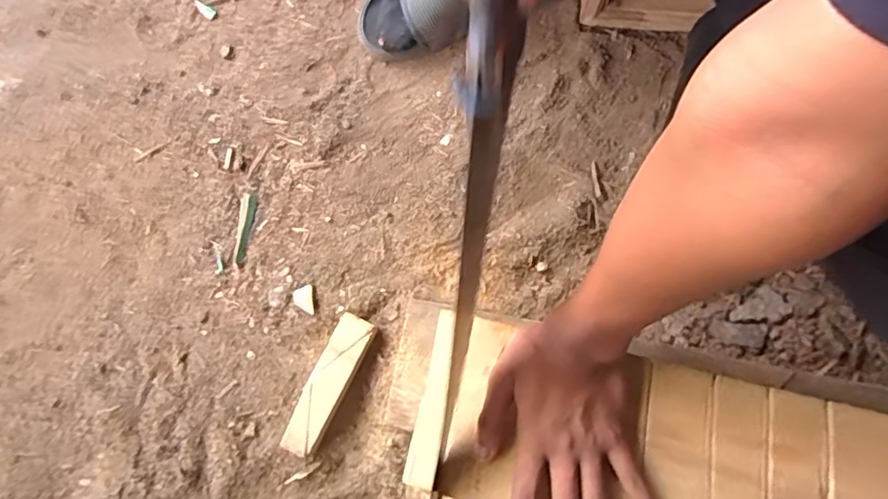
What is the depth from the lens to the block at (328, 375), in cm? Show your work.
Opposite edges: (361, 318), (291, 454)
True size across the view ≈ 13.9 cm
Size in pixels = √((361 - 291)² + (454 - 318)²) = 153 px
Focal length ≈ 560 px
Depth = focal length × true size / size in pixels = 560 × 13.9 / 153 = 50.9 cm
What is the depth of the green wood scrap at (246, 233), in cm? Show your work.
Opposite edges: (250, 191), (239, 266)
True size across the view ≈ 7.9 cm
Size in pixels = √((250 - 239)² + (266 - 191)²) = 76 px
Depth = focal length × true size / size in pixels = 560 × 7.9 / 76 = 58.2 cm
